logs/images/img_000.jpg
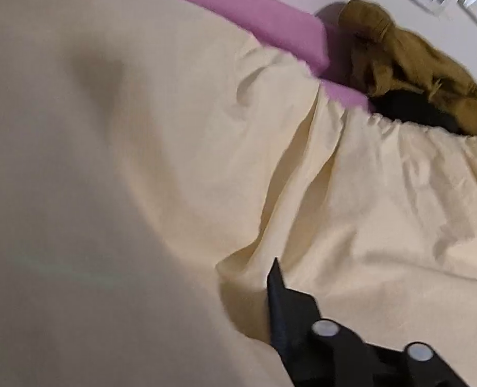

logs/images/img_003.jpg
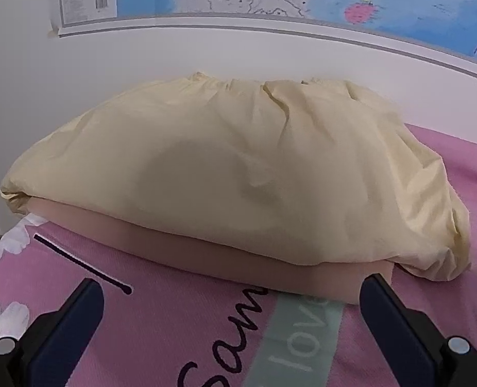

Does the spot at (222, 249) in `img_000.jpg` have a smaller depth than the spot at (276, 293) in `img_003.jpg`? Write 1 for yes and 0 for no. 1
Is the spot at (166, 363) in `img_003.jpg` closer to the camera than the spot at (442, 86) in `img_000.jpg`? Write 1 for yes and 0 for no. 1
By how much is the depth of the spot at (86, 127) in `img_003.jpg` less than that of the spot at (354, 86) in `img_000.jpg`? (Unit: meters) 0.052 m
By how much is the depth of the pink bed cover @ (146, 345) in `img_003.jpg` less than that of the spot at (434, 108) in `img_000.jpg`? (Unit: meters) 0.110 m
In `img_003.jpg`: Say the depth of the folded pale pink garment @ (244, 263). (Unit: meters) ~0.214 m
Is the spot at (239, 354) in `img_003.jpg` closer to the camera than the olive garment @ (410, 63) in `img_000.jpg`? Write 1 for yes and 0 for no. 1
